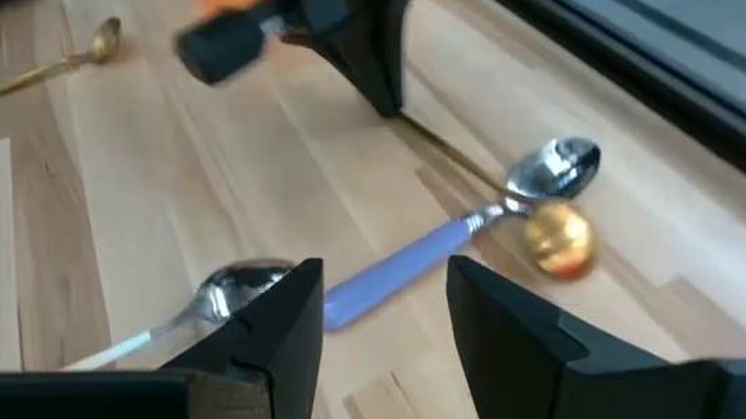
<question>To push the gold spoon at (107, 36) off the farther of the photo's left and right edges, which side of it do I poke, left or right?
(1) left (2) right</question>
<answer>(1) left</answer>
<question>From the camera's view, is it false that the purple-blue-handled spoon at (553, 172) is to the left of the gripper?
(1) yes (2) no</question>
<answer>(1) yes</answer>
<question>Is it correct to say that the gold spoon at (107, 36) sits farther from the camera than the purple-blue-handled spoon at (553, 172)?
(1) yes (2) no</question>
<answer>(1) yes</answer>
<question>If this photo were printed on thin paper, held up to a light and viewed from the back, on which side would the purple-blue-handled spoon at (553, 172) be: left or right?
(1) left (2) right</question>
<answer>(1) left</answer>
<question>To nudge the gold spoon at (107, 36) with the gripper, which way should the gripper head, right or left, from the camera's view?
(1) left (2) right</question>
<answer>(1) left</answer>
